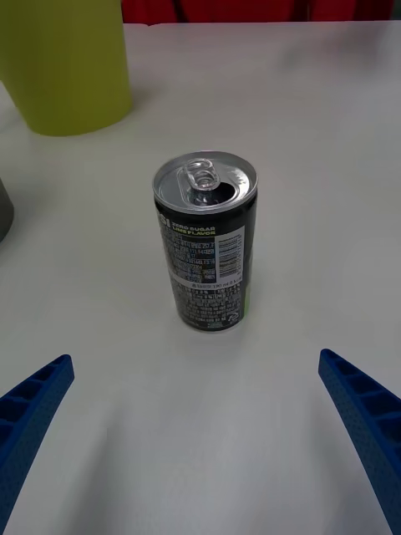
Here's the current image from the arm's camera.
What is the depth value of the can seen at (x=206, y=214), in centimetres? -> 14.8 cm
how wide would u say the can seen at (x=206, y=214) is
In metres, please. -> 0.048 m
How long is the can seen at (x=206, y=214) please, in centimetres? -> 11.4 cm
